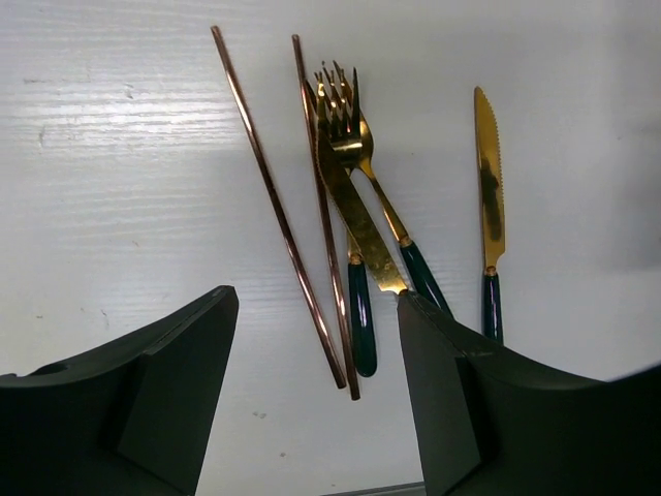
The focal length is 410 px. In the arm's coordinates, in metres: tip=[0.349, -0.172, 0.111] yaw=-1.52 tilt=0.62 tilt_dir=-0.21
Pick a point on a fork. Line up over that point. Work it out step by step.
Fork: pixel (349, 133)
Going straight down, the gripper lands at: (292, 235)
Gap right in the image ≈ 0.032 m
Gap up in the image ≈ 0.058 m
Image right, in the arm's axes = (cos(yaw), sin(yaw)) = (cos(-1.52), sin(-1.52)) = (0.051, -0.999)
Image up, in the arm's axes = (-sin(yaw), cos(yaw)) = (0.999, 0.051)
Move = gap right · image right + gap up · image up = 0.032 · (0.051, -0.999) + 0.058 · (0.999, 0.051) = (0.060, -0.029) m
New position = tip + move = (0.349, -0.172) + (0.060, -0.029) = (0.409, -0.201) m
Length of the move = √(0.060² + (-0.029)²) = 0.067 m
Lined up to begin with (within 0.02 m)? 0.067 ≥ 0.02, so no
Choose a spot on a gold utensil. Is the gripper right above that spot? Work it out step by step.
Gold utensil: pixel (488, 144)
Going straight down, the gripper lands at: (292, 235)
Gap right in the image ≈ 0.116 m
Gap up in the image ≈ 0.052 m
Image right, in the arm's axes = (cos(yaw), sin(yaw)) = (cos(-1.52), sin(-1.52)) = (0.051, -0.999)
Image up, in the arm's axes = (-sin(yaw), cos(yaw)) = (0.999, 0.051)
Move = gap right · image right + gap up · image up = 0.116 · (0.051, -0.999) + 0.052 · (0.999, 0.051) = (0.058, -0.113) m
New position = tip + move = (0.349, -0.172) + (0.058, -0.113) = (0.407, -0.285) m
Length of the move = √(0.058² + (-0.113)²) = 0.127 m
Lined up (within 0.02 m)? 0.127 ≥ 0.02, so no
